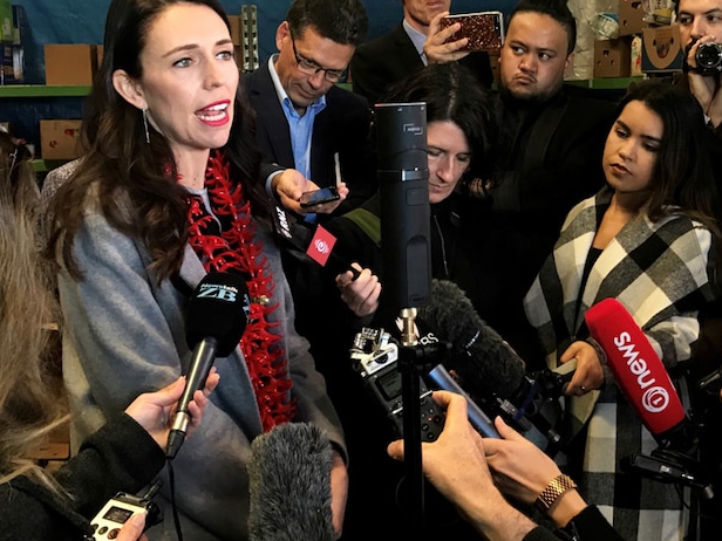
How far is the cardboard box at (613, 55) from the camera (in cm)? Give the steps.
Opposite edges: (611, 38), (611, 78)
Actual span across the view ≈ 16.7 cm
Apparent span = 78 - 38 = 40 px
Focal length ≈ 870 px
Distance = focal length × actual span / apparent span = 870 × 16.7 / 40 = 363.2 cm
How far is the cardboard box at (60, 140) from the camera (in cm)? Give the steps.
Opposite edges: (39, 140), (81, 140)
Actual span across the view ≈ 18.2 cm
Apparent span = 81 - 39 = 42 px
Distance = focal length × actual span / apparent span = 870 × 18.2 / 42 = 377.0 cm
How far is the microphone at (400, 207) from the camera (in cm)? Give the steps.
Opposite edges: (400, 104), (407, 308)
Actual span across the view ≈ 20.3 cm
Apparent span = √((407 - 400)² + (308 - 104)²) = 204 px
Distance = focal length × actual span / apparent span = 870 × 20.3 / 204 = 86.6 cm
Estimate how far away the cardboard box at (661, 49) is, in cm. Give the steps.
Opposite edges: (661, 25), (661, 73)
Actual span across the view ≈ 16.5 cm
Apparent span = 73 - 25 = 48 px
Distance = focal length × actual span / apparent span = 870 × 16.5 / 48 = 299.1 cm
